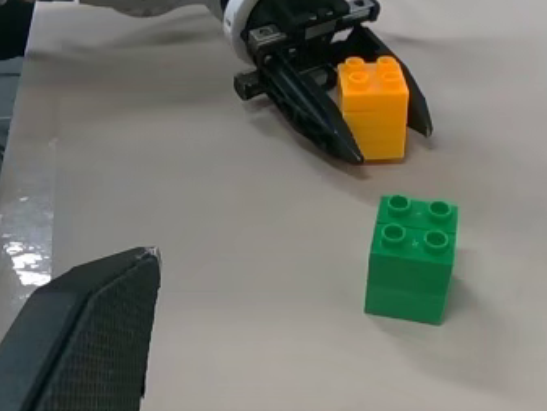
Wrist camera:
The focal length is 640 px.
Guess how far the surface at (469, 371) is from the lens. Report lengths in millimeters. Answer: 232 mm
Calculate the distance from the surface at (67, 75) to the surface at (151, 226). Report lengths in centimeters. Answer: 14.3 cm
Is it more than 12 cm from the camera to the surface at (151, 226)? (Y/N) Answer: Y
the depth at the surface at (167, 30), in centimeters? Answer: 41.9 cm
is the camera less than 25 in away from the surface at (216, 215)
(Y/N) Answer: Y
